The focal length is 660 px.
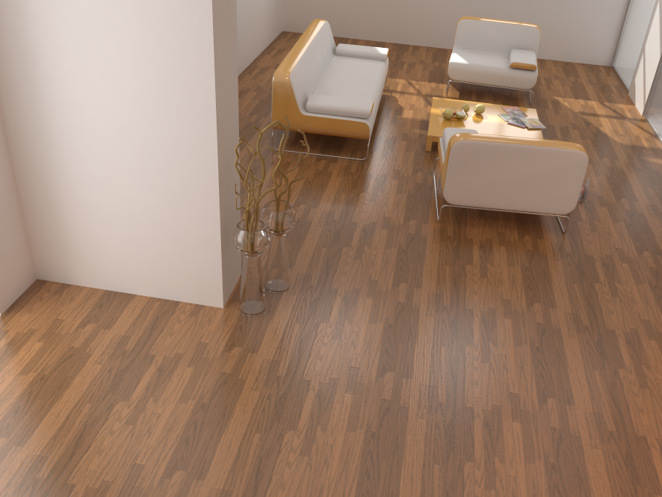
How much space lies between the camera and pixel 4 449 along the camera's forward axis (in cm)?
284

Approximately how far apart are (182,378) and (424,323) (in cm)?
135

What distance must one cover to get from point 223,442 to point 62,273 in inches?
61.0

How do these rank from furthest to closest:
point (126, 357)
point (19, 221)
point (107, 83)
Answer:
point (19, 221)
point (126, 357)
point (107, 83)

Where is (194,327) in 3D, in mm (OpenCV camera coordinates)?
(-732, 425, 3577)

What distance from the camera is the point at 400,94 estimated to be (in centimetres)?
695

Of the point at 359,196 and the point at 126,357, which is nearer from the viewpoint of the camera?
the point at 126,357

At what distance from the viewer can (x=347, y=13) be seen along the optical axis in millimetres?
8569

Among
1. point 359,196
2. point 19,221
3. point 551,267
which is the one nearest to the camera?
point 19,221

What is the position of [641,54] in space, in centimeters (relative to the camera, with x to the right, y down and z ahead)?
(337, -211, 711)

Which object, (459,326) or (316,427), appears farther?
(459,326)

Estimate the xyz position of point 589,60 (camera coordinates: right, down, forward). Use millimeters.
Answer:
(3286, -2390, 8328)

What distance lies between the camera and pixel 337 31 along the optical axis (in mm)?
8720

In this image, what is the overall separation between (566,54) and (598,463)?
6645 mm

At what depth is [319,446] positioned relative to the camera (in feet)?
9.65

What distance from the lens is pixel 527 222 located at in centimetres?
477

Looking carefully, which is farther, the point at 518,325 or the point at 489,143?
the point at 489,143

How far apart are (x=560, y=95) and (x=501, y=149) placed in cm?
341

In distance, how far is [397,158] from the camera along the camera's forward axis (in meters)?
5.57

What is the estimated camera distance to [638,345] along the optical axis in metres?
3.65

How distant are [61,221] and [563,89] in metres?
5.83

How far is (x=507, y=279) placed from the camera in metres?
4.13

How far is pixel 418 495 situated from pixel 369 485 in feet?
0.67
